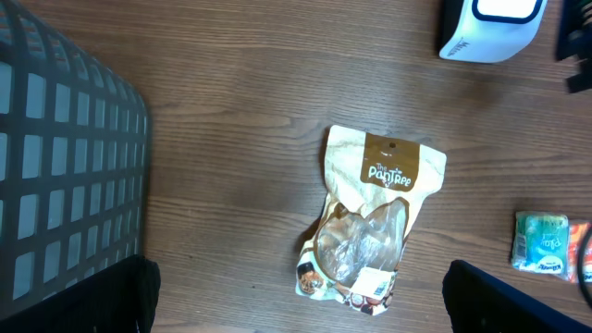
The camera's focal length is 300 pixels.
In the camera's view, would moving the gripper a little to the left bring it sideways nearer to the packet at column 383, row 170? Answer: No.
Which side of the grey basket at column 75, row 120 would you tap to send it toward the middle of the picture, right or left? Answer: Left.
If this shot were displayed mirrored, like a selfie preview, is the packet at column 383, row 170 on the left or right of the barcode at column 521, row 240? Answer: Right.
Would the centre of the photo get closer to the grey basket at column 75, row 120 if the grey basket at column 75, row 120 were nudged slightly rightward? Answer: Yes.
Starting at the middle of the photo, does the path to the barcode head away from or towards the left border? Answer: Away from.
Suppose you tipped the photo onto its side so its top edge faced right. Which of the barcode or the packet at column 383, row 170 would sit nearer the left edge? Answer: The barcode.
